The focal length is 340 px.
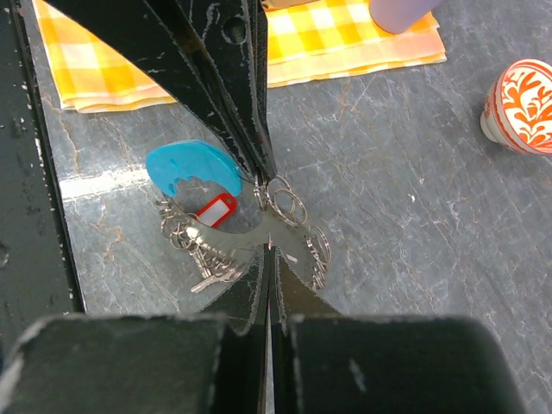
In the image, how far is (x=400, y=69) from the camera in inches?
16.13

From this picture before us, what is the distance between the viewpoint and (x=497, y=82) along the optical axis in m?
0.380

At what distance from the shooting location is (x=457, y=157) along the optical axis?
41.1 centimetres

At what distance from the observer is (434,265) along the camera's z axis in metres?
0.379

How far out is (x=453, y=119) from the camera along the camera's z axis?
41.9cm

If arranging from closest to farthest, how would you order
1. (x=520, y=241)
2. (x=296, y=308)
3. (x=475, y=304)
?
(x=296, y=308) → (x=475, y=304) → (x=520, y=241)

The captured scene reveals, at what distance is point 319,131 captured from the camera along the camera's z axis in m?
0.368

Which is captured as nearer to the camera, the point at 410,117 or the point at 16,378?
the point at 16,378

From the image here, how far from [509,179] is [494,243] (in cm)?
8.9

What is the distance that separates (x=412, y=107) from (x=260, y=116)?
12.76 inches

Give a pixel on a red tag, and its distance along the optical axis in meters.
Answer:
(216,210), 0.324 meters

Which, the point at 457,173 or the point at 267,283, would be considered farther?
the point at 457,173

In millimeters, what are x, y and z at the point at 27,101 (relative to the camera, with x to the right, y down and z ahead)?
(-220, -95, 297)

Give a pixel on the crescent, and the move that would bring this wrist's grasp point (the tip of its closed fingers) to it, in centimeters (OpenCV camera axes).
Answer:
(194, 168), offset (-4.4, -4.3, 4.5)

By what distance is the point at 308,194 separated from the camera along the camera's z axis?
0.353 m

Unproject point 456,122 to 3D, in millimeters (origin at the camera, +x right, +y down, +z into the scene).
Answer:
(228, -107, 419)

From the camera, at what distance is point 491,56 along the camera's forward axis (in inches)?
17.84

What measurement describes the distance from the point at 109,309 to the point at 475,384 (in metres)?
0.313

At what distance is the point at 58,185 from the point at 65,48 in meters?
0.125
